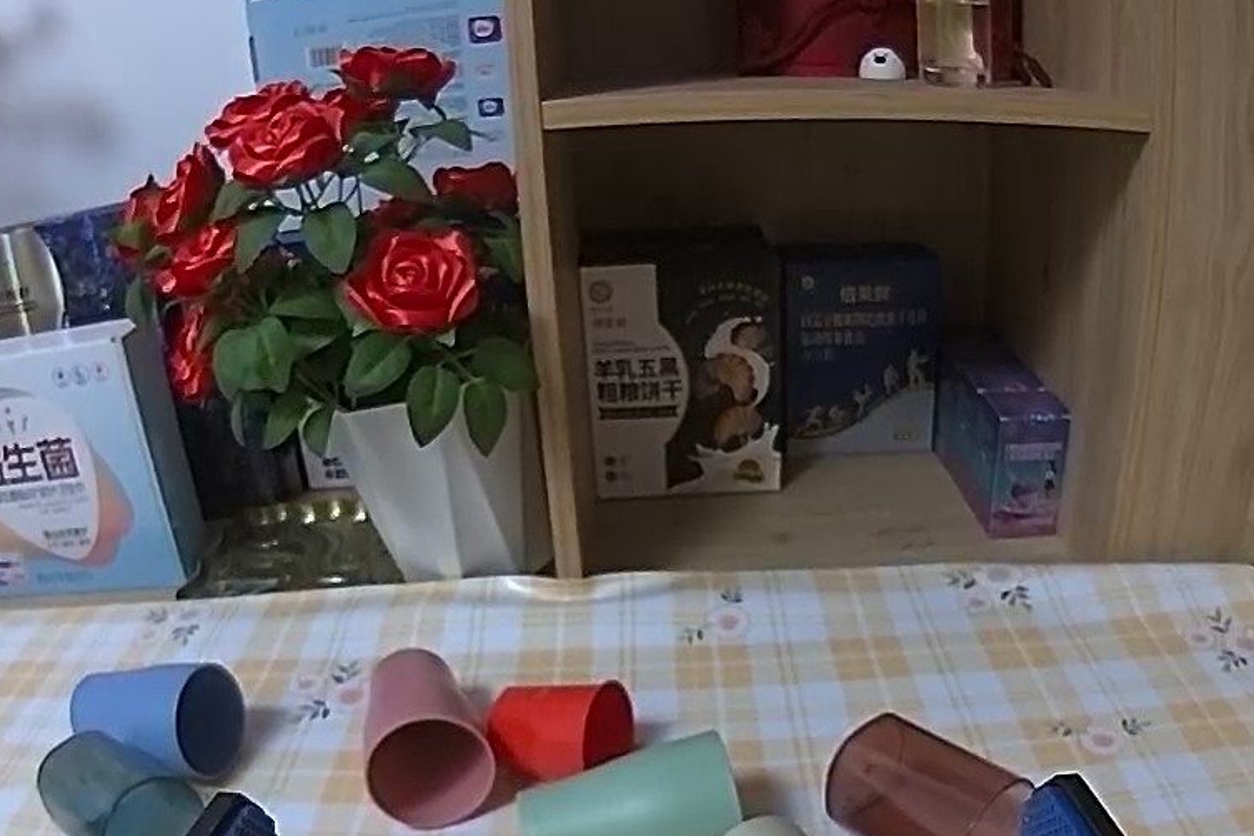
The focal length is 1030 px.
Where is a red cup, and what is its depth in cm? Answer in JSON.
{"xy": [562, 726], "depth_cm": 55.0}
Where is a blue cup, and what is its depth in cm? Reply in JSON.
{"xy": [155, 718], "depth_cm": 55.6}
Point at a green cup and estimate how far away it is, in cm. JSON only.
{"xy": [628, 835], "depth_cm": 48.2}
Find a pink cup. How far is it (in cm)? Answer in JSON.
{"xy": [422, 758], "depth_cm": 58.4}
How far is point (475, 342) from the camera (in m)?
0.667
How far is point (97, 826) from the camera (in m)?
0.477
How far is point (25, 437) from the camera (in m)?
0.797
